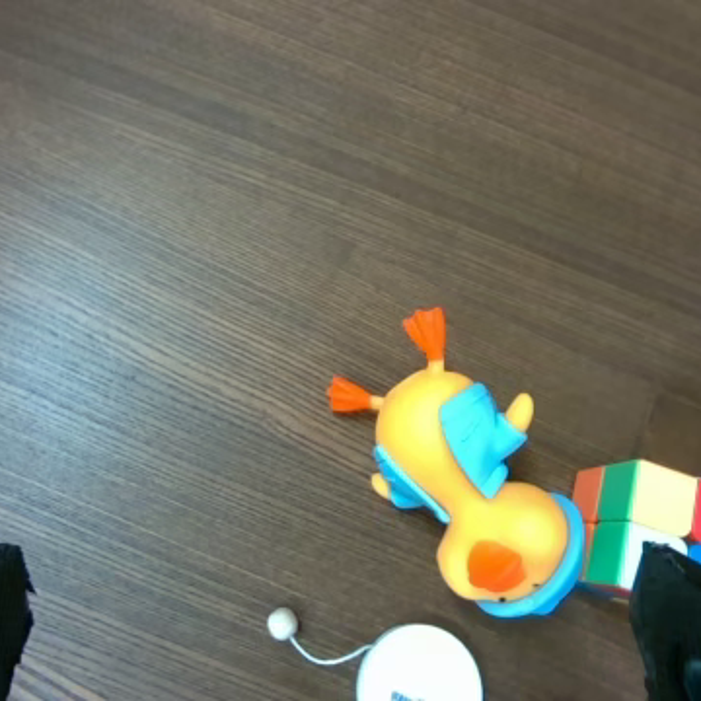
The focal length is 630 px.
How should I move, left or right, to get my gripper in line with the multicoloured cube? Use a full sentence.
The side of the gripper that the multicoloured cube is on is the right.
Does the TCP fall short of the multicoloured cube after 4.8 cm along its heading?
yes
